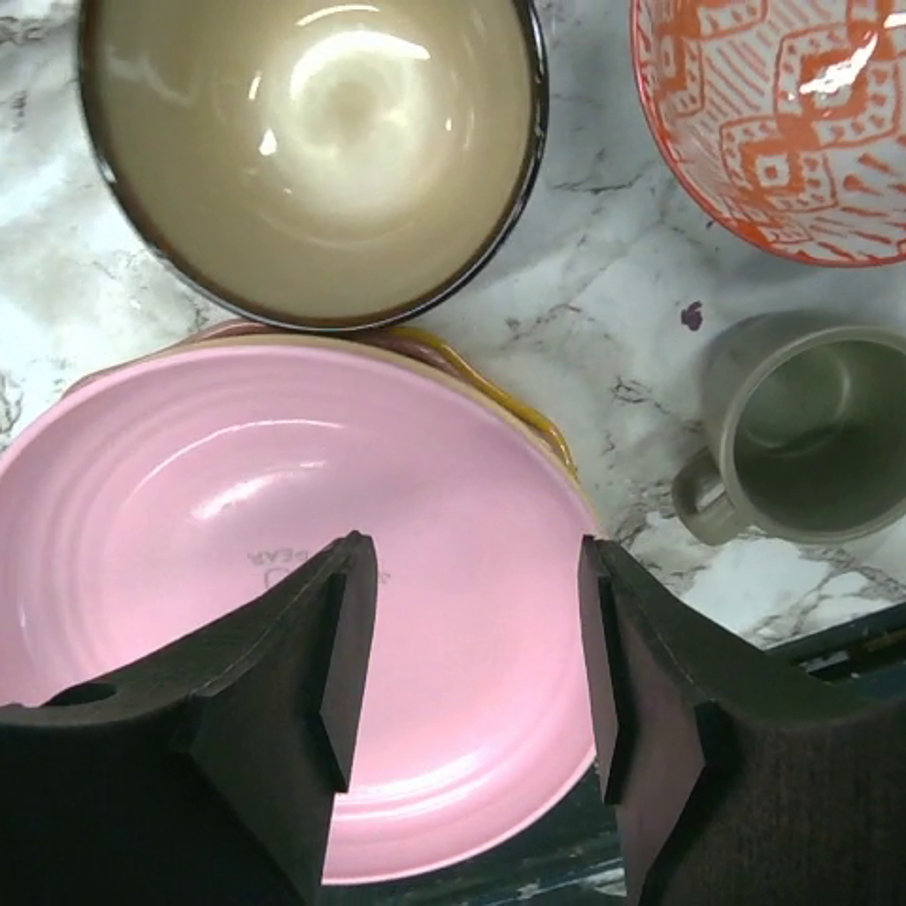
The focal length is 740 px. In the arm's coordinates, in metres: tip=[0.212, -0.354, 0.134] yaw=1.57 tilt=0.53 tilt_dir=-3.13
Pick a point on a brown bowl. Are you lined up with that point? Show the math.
Brown bowl: pixel (325, 161)
Where the gripper would land: (487, 456)
Gap right in the picture: about -0.051 m
Gap up in the picture: about 0.078 m
Picture right, in the arm's axes = (cos(yaw), sin(yaw)) = (cos(1.57), sin(1.57)) = (0.001, 1.000)
Picture up, in the arm's axes = (-sin(yaw), cos(yaw)) = (-1.000, 0.001)
Move = gap right * picture right + gap up * picture up = -0.051 * (0.001, 1.000) + 0.078 * (-1.000, 0.001) = (-0.078, -0.051) m
New position = tip + move = (0.212, -0.354) + (-0.078, -0.051) = (0.134, -0.405) m
Length of the move = sqrt((-0.078)^2 + (-0.051)^2) = 0.093 m
Lined up (within 0.02 m)? 0.093 >= 0.02, so no
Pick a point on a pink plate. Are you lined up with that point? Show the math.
Pink plate: pixel (187, 476)
Where the gripper would land: (487, 456)
Gap right in the picture: about -0.090 m
Gap up in the picture: about -0.011 m
Picture right, in the arm's axes = (cos(yaw), sin(yaw)) = (cos(1.57), sin(1.57)) = (0.001, 1.000)
Picture up, in the arm's axes = (-sin(yaw), cos(yaw)) = (-1.000, 0.001)
Move = gap right * picture right + gap up * picture up = -0.090 * (0.001, 1.000) + (-0.011) * (-1.000, 0.001) = (0.011, -0.090) m
New position = tip + move = (0.212, -0.354) + (0.011, -0.090) = (0.223, -0.444) m
Length of the move = sqrt(0.011^2 + (-0.090)^2) = 0.091 m
Lined up (within 0.02 m)? 0.091 >= 0.02, so no
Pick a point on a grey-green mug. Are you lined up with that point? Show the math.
Grey-green mug: pixel (829, 410)
Where the gripper would land: (487, 456)
Gap right in the picture: about 0.115 m
Gap up in the picture: about -0.001 m
Picture right, in the arm's axes = (cos(yaw), sin(yaw)) = (cos(1.57), sin(1.57)) = (0.001, 1.000)
Picture up, in the arm's axes = (-sin(yaw), cos(yaw)) = (-1.000, 0.001)
Move = gap right * picture right + gap up * picture up = 0.115 * (0.001, 1.000) + (-0.001) * (-1.000, 0.001) = (0.001, 0.115) m
New position = tip + move = (0.212, -0.354) + (0.001, 0.115) = (0.213, -0.239) m
Length of the move = sqrt(0.001^2 + 0.115^2) = 0.115 m
Lined up (within 0.02 m)? 0.115 >= 0.02, so no
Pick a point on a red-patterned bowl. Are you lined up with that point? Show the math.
Red-patterned bowl: pixel (850, 133)
Where the gripper would land: (487, 456)
Gap right in the picture: about 0.107 m
Gap up in the picture: about 0.086 m
Picture right, in the arm's axes = (cos(yaw), sin(yaw)) = (cos(1.57), sin(1.57)) = (0.001, 1.000)
Picture up, in the arm's axes = (-sin(yaw), cos(yaw)) = (-1.000, 0.001)
Move = gap right * picture right + gap up * picture up = 0.107 * (0.001, 1.000) + 0.086 * (-1.000, 0.001) = (-0.086, 0.107) m
New position = tip + move = (0.212, -0.354) + (-0.086, 0.107) = (0.126, -0.247) m
Length of the move = sqrt((-0.086)^2 + 0.107^2) = 0.137 m
Lined up (within 0.02 m)? 0.137 >= 0.02, so no
